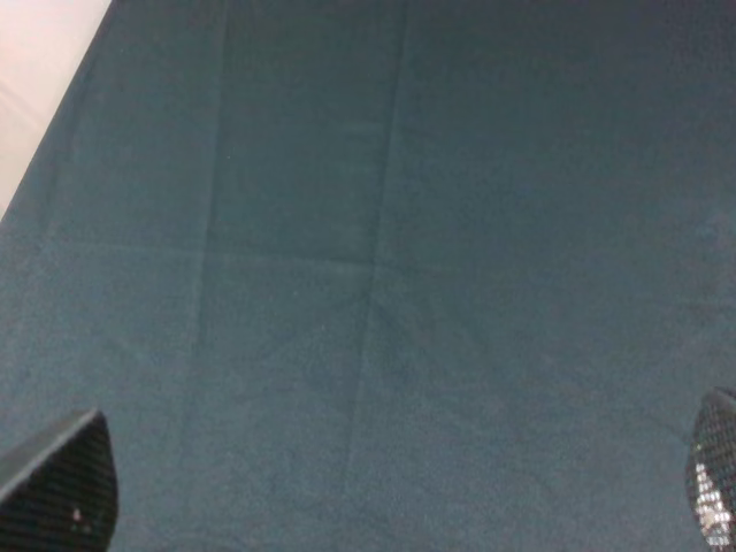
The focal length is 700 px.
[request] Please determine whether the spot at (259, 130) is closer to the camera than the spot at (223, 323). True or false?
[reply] False
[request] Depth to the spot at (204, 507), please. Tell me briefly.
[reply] 33.7 centimetres or so.
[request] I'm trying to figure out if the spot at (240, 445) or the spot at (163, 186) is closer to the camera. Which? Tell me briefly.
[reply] The spot at (240, 445) is nearer the lens.
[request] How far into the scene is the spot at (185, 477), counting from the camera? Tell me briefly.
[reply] About 34.5 centimetres from the camera.
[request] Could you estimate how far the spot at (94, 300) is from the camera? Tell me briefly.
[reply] It's 39.6 centimetres away.
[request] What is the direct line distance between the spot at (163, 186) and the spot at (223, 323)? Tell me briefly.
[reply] I'd say 10.8 centimetres.
